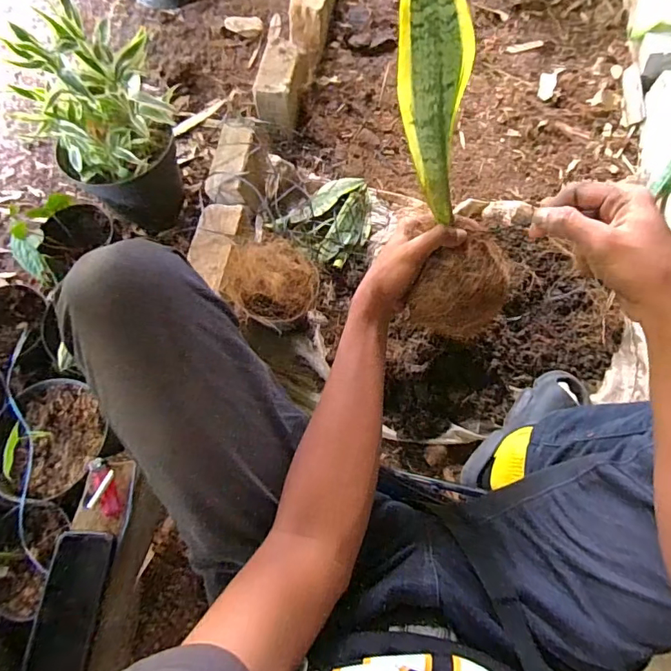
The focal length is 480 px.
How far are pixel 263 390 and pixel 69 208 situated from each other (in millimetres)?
702

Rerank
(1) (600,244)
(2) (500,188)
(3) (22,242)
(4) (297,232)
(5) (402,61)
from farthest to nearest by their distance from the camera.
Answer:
1. (2) (500,188)
2. (4) (297,232)
3. (3) (22,242)
4. (5) (402,61)
5. (1) (600,244)

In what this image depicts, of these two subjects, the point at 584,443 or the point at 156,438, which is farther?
the point at 584,443

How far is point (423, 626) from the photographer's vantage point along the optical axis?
16.48 inches

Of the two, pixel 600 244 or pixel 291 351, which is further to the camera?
pixel 291 351

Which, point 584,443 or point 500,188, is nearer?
point 584,443

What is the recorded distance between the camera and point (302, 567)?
0.368 metres

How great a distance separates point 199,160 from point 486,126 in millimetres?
690

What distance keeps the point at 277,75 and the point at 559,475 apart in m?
0.938

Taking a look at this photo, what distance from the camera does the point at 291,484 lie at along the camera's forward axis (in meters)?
0.432

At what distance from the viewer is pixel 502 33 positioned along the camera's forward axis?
4.073 feet

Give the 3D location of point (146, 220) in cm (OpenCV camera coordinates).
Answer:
(-40.6, -25.0, 104.1)

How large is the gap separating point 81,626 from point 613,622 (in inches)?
23.96

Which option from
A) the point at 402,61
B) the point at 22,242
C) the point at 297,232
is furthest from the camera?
the point at 297,232

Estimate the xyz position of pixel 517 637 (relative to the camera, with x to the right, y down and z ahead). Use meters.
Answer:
(0.162, 0.268, 0.423)

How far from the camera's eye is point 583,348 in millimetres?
863

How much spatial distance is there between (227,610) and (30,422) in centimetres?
61.0

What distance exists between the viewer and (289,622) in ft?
1.108

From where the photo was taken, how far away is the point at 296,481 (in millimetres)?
431

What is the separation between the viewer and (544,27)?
1263 mm

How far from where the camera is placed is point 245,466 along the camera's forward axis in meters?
0.430

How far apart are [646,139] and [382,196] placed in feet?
1.904

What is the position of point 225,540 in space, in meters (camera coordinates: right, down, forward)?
(-0.095, 0.178, 0.422)
